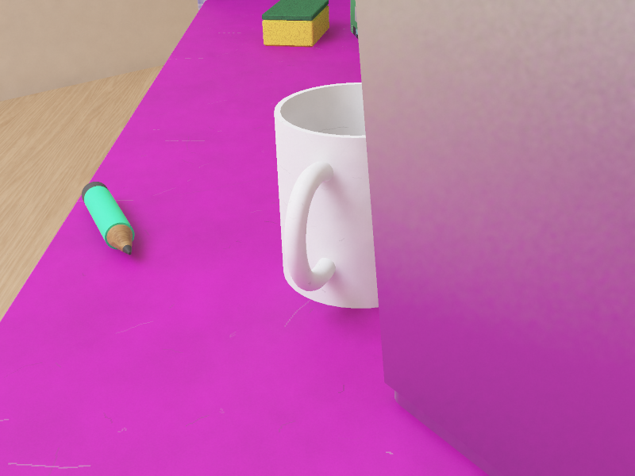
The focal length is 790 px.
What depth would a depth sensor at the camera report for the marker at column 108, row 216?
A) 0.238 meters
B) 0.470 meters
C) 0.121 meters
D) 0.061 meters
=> B) 0.470 meters
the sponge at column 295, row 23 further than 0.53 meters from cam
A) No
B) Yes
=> B) Yes
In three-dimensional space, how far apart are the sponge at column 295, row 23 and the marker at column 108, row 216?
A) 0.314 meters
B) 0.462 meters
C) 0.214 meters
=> B) 0.462 meters
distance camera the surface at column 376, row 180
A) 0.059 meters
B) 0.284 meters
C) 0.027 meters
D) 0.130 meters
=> B) 0.284 meters
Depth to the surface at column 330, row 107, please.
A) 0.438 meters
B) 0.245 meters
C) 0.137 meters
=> A) 0.438 meters
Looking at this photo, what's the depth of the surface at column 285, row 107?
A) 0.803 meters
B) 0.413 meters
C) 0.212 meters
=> B) 0.413 meters
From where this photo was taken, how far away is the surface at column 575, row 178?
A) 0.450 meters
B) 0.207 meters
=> B) 0.207 meters
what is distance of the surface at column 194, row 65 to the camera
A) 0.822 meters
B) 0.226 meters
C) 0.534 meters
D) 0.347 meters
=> A) 0.822 meters
